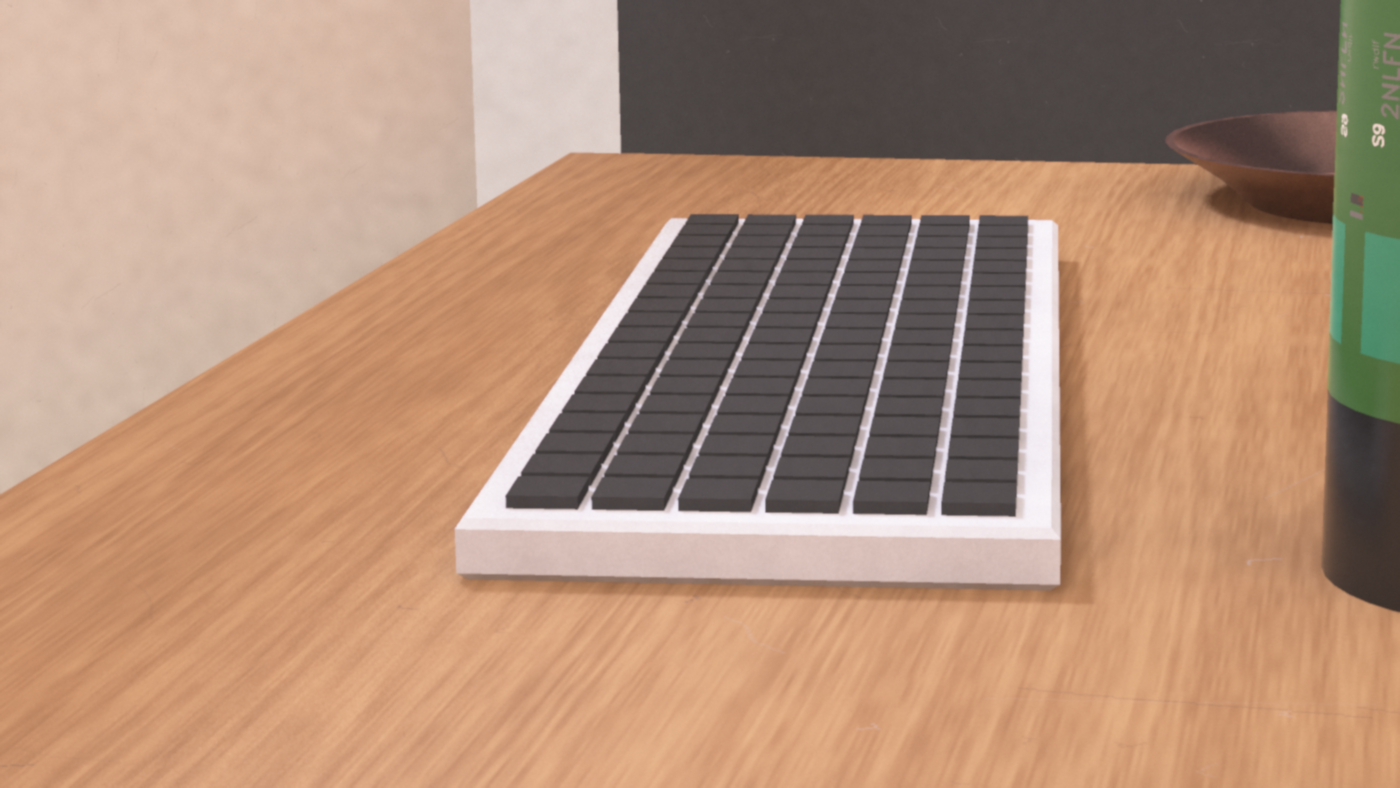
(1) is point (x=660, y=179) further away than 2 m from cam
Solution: no
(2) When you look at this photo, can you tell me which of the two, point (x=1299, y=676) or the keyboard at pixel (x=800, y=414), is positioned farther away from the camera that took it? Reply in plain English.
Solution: My answer is the keyboard at pixel (x=800, y=414).
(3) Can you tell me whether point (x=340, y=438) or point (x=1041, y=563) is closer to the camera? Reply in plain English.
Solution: point (x=1041, y=563)
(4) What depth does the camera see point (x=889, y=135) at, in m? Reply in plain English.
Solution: Maybe 1.297 m.
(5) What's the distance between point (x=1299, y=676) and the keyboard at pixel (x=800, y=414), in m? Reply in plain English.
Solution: About 0.174 m apart.
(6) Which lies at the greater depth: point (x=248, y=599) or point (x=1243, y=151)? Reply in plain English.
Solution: That's point (x=1243, y=151).
